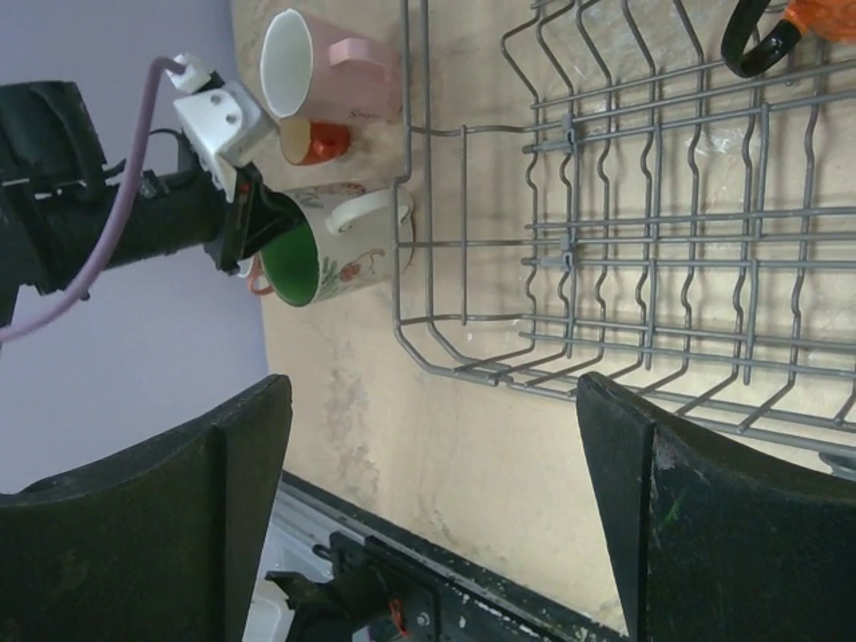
Could you tell me the width of the pink mug located at <325, 72>? [inches] Answer in a sentence.
Answer:
A gripper closing on the pink mug located at <325, 72> needs an opening of about 2.8 inches.
Any idea how far the pink mug located at <325, 72> is from the green-lined mug located at <337, 254>? [inches] Answer in a sentence.
Answer:
distance from the pink mug located at <325, 72> to the green-lined mug located at <337, 254> is roughly 5.6 inches
From end to end, how long is the pink mug located at <325, 72>? [inches] Answer in a sentence.
Answer:
The estimated length of the pink mug located at <325, 72> is 4.8 inches.
How much distance separates the camera from the pink mug located at <325, 72>? [inches] Answer in a sentence.
Answer:
Along the camera's viewing axis, the pink mug located at <325, 72> is 16.1 inches out.
Do you think the green-lined mug located at <337, 254> or the orange mug located at <308, 141> is closer to the camera? Answer in a sentence.
Answer:
From the camera's viewpoint, the closer of the green-lined mug located at <337, 254> and the orange mug located at <308, 141> is the green-lined mug.
